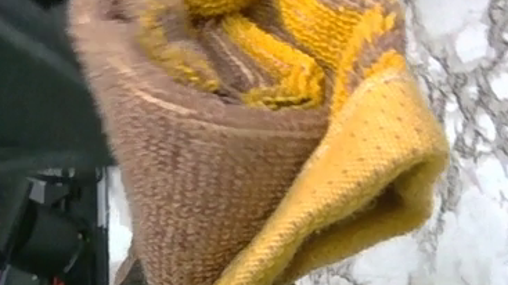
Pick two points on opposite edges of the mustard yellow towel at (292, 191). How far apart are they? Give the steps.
Real size ~ 4.8 cm
Opposite edges: (133, 229), (447, 156)
Size in the image = sqrt((447 - 133)**2 + (229 - 156)**2) = 322 px
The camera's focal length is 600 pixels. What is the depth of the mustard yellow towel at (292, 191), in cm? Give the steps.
Distance from the camera = focal length * real size / size in the image = 600 * 4.8 / 322 = 8.9 cm
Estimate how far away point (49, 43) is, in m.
0.104
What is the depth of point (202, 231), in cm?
8.8
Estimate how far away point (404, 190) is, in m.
0.091
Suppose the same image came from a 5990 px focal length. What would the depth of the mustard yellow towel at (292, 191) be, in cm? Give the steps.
Distance from the camera = focal length * real size / size in the image = 5990 * 4.8 / 322 = 89.3 cm
